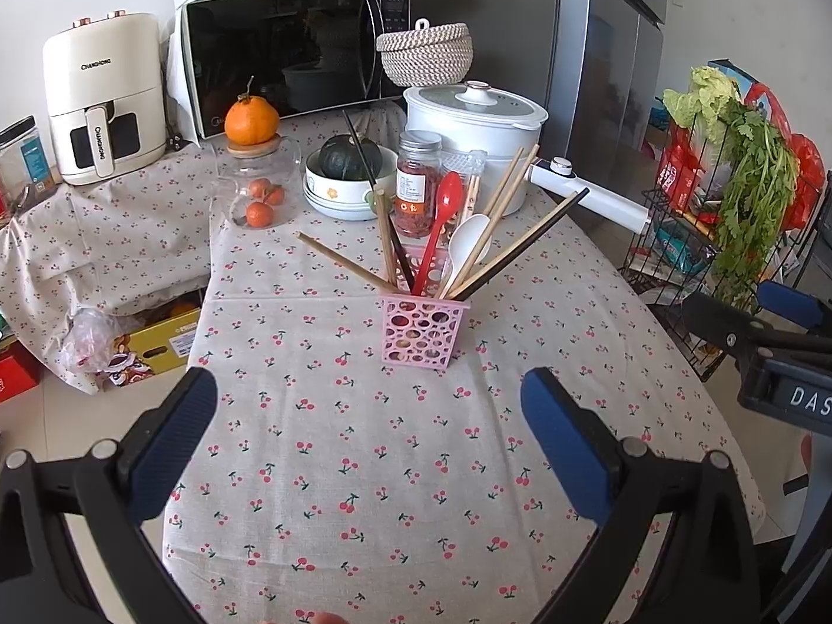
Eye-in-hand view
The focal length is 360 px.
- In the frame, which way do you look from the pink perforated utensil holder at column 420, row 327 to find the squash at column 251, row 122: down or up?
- up
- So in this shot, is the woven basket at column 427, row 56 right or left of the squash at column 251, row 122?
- right
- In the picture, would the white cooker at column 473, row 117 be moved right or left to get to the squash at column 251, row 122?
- left
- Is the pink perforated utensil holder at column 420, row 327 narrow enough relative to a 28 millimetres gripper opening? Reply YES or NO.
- NO
